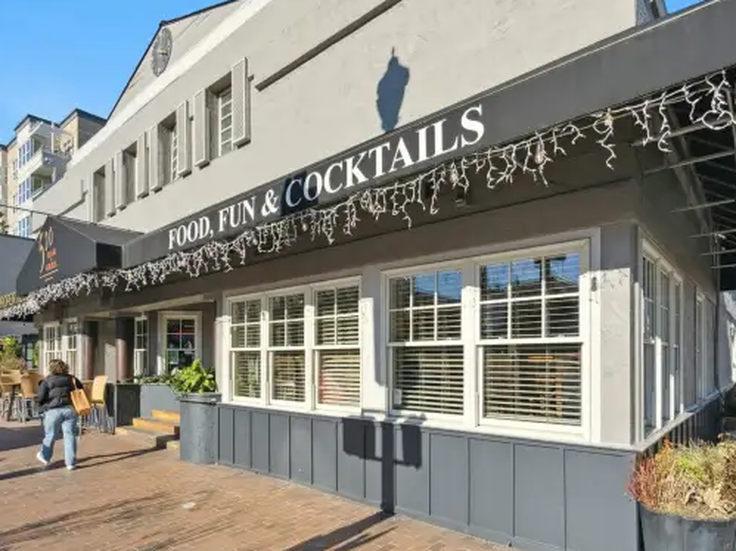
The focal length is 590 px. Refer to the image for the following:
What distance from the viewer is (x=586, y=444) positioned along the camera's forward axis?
480cm

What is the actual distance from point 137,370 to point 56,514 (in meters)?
8.14

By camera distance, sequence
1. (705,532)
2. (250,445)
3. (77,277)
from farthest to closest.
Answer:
(77,277)
(250,445)
(705,532)

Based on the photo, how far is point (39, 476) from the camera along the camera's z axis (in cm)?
872

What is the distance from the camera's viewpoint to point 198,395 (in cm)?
913

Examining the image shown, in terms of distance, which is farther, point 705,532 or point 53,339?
point 53,339

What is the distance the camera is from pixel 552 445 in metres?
4.98

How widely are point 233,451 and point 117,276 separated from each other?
382cm

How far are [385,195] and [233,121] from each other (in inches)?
226

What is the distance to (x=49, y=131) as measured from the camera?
4060cm

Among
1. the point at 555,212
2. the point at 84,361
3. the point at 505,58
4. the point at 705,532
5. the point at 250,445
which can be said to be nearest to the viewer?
the point at 705,532

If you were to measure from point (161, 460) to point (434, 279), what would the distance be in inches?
234

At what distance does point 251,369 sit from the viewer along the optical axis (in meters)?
8.87

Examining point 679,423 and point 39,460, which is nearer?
point 679,423

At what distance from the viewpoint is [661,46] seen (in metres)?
3.30

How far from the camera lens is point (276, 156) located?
9356mm

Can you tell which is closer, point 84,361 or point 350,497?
point 350,497

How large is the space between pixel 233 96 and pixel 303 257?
13.6 ft

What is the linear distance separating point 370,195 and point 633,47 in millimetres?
2525

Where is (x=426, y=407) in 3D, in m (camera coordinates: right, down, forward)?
(0.63, 1.39, 6.27)

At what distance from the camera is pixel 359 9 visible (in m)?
7.94

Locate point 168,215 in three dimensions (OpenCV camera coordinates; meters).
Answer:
(-4.05, -1.22, 12.09)

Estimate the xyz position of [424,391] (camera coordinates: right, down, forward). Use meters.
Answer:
(0.60, 1.23, 6.31)
